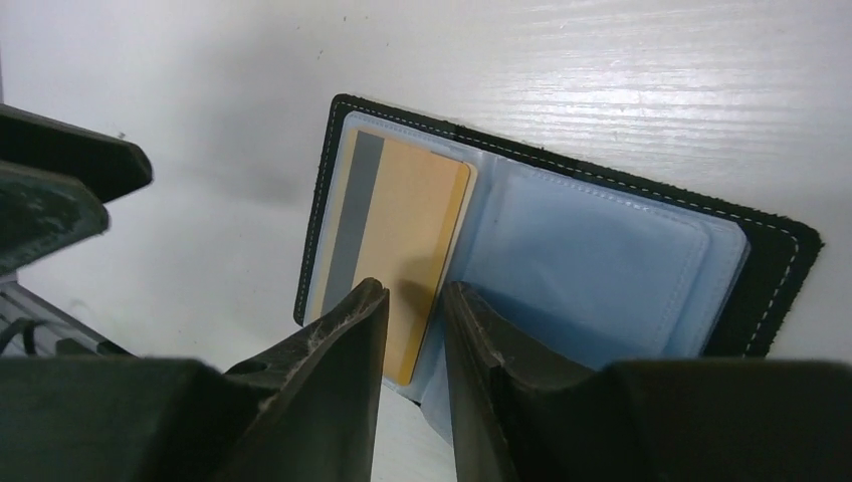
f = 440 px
<question>Please say distance from gripper finger tip until the pocketed gold card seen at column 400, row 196. Measure in mm.</question>
<answer>34</answer>
